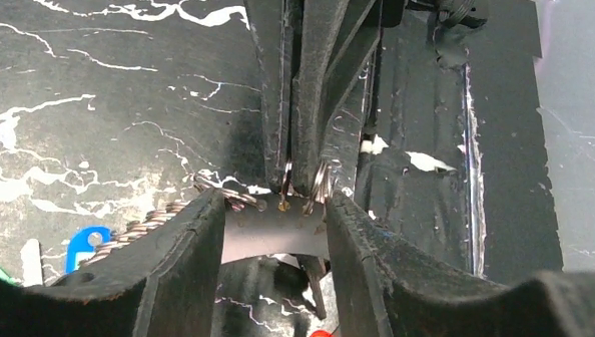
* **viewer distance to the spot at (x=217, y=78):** 26 cm
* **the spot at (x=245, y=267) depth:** 22 cm
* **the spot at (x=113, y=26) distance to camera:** 26 cm
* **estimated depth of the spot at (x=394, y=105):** 29 cm
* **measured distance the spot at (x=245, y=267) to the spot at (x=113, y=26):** 17 cm
